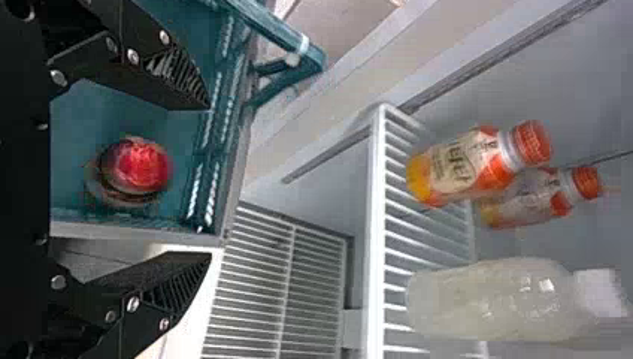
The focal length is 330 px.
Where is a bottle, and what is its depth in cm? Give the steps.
Pixel: (466, 168)
Endpoints: (466, 133), (491, 193)
Size in pixels = sqrt((491 - 466)^2 + (193 - 133)^2) = 65 px
True size: about 6.2 cm
Distance = focal length * true size / size in pixels = 330 * 6.2 / 65 = 31.5 cm
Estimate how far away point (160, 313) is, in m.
0.133
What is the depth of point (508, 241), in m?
0.482
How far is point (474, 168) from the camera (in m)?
0.303
